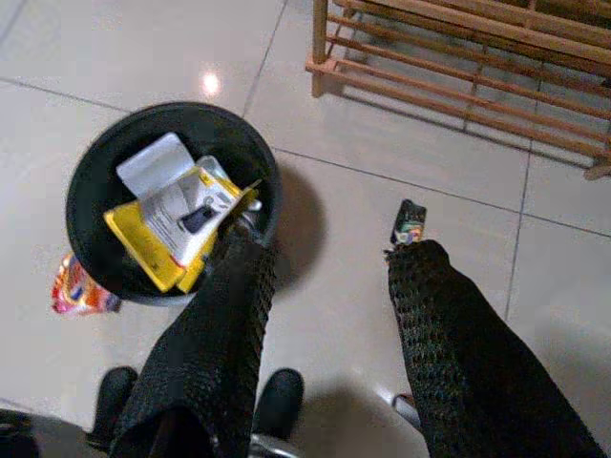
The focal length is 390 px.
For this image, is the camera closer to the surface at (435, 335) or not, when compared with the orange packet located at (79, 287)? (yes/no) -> Yes
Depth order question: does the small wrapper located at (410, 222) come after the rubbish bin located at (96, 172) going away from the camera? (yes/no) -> Yes
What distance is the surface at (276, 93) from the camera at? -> About 76.5 centimetres
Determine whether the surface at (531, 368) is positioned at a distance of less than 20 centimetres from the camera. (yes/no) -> Yes
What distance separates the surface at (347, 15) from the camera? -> About 79.6 centimetres
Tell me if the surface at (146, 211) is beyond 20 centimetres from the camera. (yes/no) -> Yes
